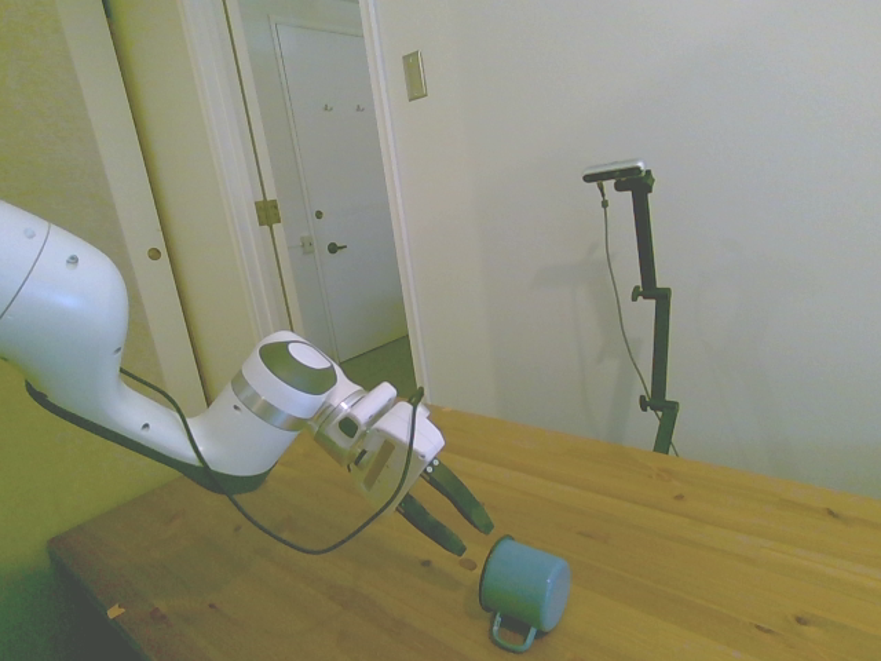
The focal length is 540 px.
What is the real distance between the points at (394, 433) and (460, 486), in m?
0.102
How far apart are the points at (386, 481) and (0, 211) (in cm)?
45.6
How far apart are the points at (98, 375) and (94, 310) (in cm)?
6.2
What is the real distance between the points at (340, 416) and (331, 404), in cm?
1.9
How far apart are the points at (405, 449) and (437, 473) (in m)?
0.047
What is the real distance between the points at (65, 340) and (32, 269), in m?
0.058
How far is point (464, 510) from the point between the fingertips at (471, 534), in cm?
5.9
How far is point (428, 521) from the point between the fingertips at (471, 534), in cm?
6.2
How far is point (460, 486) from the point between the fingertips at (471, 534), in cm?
7.3
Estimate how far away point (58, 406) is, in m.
0.460
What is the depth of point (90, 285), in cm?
41.8
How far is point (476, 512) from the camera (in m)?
0.605
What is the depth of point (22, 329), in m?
0.395
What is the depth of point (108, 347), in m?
0.442
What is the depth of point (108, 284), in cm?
43.2
